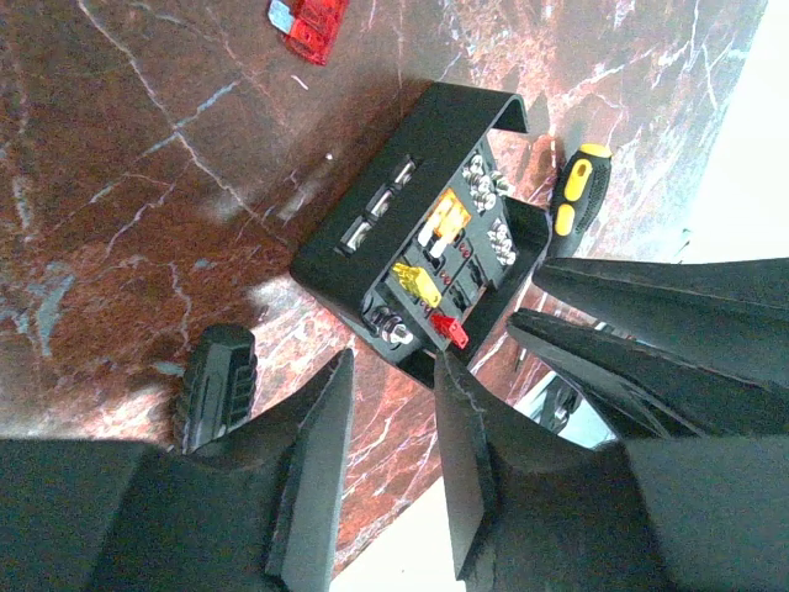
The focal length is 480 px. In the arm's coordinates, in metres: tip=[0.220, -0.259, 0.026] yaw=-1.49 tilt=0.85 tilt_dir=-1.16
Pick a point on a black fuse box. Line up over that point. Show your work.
Black fuse box: pixel (423, 255)
Spot straight below the gripper: (311, 312)
Offset right in the picture ≈ 0.029 m
Offset up in the picture ≈ 0.021 m
Picture right, in the arm's axes = (cos(yaw), sin(yaw)) = (cos(-1.49), sin(-1.49)) = (0.081, -0.997)
Picture up, in the arm's axes = (-sin(yaw), cos(yaw)) = (0.997, 0.081)
Move = offset right × picture right + offset up × picture up = 0.029 × (0.081, -0.997) + 0.021 × (0.997, 0.081) = (0.023, -0.027) m
Goal = tip + move = (0.220, -0.259) + (0.023, -0.027) = (0.243, -0.286) m
Distance to move = √(0.023² + (-0.027)²) = 0.035 m
Lined up before moving (within 0.02 m)? 0.035 ≥ 0.02, so no
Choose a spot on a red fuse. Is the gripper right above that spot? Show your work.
Red fuse: pixel (448, 326)
Spot straight below the gripper: (311, 312)
Offset right in the picture ≈ 0.037 m
Offset up in the picture ≈ -0.010 m
Picture right, in the arm's axes = (cos(yaw), sin(yaw)) = (cos(-1.49), sin(-1.49)) = (0.081, -0.997)
Picture up, in the arm's axes = (-sin(yaw), cos(yaw)) = (0.997, 0.081)
Move = offset right × picture right + offset up × picture up = 0.037 × (0.081, -0.997) + (-0.010) × (0.997, 0.081) = (-0.007, -0.038) m
Goal = tip + move = (0.220, -0.259) + (-0.007, -0.038) = (0.213, -0.297) m
Distance to move = √((-0.007)² + (-0.038)²) = 0.039 m
Lined up (within 0.02 m)? 0.039 ≥ 0.02, so no
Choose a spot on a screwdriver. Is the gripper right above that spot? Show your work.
Screwdriver: pixel (582, 185)
Spot straight below the gripper: (311, 312)
Offset right in the picture ≈ 0.170 m
Offset up in the picture ≈ -0.001 m
Picture right, in the arm's axes = (cos(yaw), sin(yaw)) = (cos(-1.49), sin(-1.49)) = (0.081, -0.997)
Picture up, in the arm's axes = (-sin(yaw), cos(yaw)) = (0.997, 0.081)
Move = offset right × picture right + offset up × picture up = 0.170 × (0.081, -0.997) + (-0.001) × (0.997, 0.081) = (0.013, -0.170) m
Goal = tip + move = (0.220, -0.259) + (0.013, -0.170) = (0.233, -0.429) m
Distance to move = √(0.013² + (-0.170)²) = 0.170 m
Lined up (within 0.02 m)? 0.170 ≥ 0.02, so no
